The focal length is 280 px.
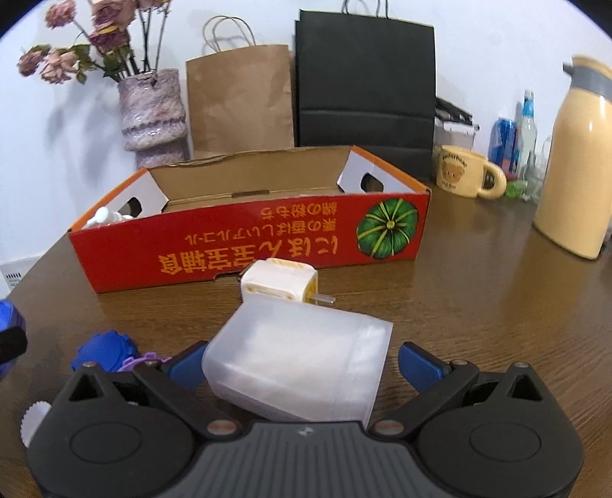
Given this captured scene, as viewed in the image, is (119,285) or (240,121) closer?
(119,285)

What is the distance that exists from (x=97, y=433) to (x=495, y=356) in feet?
0.71

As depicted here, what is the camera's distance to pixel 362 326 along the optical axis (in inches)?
4.86

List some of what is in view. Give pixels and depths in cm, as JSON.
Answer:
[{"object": "cup", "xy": [298, 360], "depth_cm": 11.1}]

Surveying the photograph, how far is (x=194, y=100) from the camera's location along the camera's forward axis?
44.5cm

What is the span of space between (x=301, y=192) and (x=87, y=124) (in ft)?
1.87

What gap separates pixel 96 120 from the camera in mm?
453

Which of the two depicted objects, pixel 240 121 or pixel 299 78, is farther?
pixel 240 121

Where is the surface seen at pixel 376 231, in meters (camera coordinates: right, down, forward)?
(0.059, -0.038, 0.236)

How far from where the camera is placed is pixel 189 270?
228mm

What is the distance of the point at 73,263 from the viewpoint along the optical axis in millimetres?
276

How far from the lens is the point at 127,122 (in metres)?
0.38

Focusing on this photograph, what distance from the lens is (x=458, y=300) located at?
8.44 inches

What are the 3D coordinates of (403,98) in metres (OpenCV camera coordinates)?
(0.171, -0.316, 0.412)

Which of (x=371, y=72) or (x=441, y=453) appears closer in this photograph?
(x=441, y=453)

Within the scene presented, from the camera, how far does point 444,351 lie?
17.2 cm

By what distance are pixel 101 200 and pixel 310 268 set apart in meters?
0.24

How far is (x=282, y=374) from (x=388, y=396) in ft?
0.25
